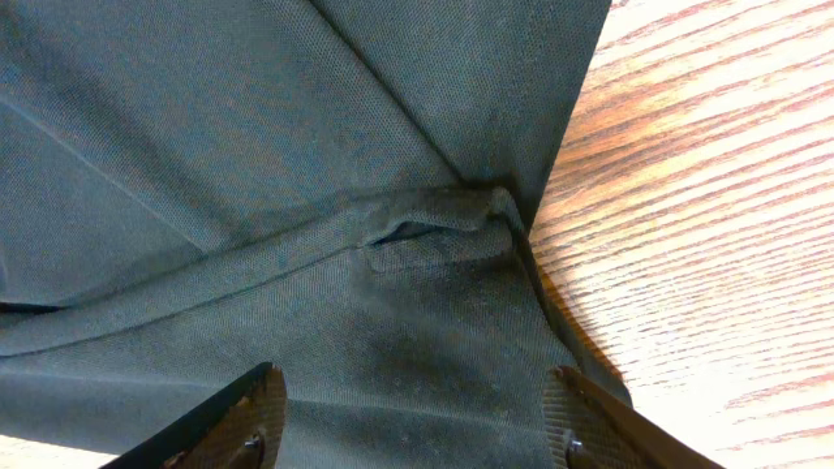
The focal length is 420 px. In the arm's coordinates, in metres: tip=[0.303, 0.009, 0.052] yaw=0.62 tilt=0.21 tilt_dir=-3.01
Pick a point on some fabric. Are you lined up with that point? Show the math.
Fabric: at (276, 156)
Going straight down, the gripper lands at: (443, 282)
Offset right in the image: about -0.061 m
Offset up in the image: about 0.040 m
Image right, in the arm's axes = (cos(yaw), sin(yaw)) = (cos(0.62), sin(0.62)) = (0.814, 0.581)
Image up, in the arm's axes = (-sin(yaw), cos(yaw)) = (-0.581, 0.814)
Move = offset right * image right + offset up * image up = -0.061 * (0.814, 0.581) + 0.040 * (-0.581, 0.814) = (-0.073, -0.003) m
New position = tip + move = (0.303, 0.009) + (-0.073, -0.003) = (0.230, 0.006) m
Distance to move = sqrt((-0.073)^2 + (-0.003)^2) = 0.073 m
Lined up (within 0.02 m)? 0.073 >= 0.02, so no
